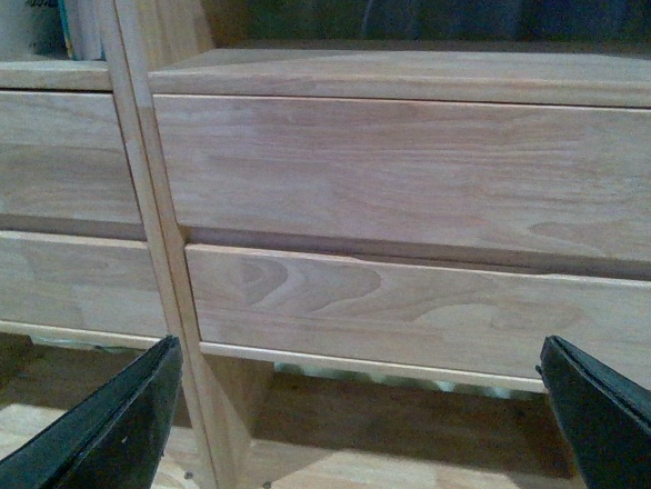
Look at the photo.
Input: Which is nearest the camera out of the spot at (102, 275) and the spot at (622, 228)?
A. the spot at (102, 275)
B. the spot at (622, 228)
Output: B.
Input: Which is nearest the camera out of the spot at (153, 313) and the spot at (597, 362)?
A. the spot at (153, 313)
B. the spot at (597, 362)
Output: B.
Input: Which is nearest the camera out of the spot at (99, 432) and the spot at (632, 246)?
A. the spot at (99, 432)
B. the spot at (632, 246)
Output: A.
